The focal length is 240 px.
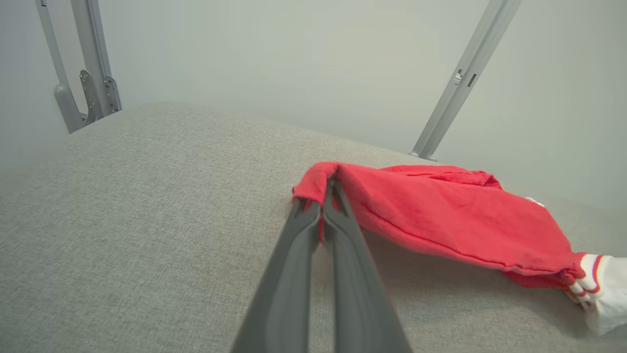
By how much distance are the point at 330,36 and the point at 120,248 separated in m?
0.61

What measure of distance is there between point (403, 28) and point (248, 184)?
1.835 ft

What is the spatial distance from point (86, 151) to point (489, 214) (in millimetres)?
422

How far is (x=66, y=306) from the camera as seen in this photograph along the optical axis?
0.15 meters

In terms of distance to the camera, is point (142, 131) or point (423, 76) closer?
point (142, 131)

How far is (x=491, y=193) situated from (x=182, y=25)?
75.8 centimetres

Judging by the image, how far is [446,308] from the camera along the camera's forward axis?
20.1 cm

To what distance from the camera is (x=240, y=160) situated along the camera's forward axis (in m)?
0.30

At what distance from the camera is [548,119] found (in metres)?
0.67

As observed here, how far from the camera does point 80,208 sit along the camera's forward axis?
0.20m

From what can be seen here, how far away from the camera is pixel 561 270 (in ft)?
0.69

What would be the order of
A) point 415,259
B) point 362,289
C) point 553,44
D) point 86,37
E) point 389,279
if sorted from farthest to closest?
point 86,37
point 553,44
point 415,259
point 389,279
point 362,289

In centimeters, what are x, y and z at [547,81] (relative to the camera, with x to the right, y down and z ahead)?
(63.1, -23.5, 61.4)

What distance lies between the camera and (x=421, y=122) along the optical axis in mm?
706

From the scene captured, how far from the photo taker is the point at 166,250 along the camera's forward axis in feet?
0.62

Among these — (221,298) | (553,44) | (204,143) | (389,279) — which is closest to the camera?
(221,298)

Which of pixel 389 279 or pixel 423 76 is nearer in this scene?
pixel 389 279

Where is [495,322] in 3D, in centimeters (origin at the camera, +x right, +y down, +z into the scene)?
(15.9, 13.4, 19.9)

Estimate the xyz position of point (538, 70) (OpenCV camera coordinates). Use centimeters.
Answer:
(59.4, -25.9, 60.3)

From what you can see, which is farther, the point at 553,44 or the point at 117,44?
the point at 117,44

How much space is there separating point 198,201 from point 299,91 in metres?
0.53

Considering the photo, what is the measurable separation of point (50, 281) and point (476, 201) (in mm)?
326

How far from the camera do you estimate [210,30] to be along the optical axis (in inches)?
24.35
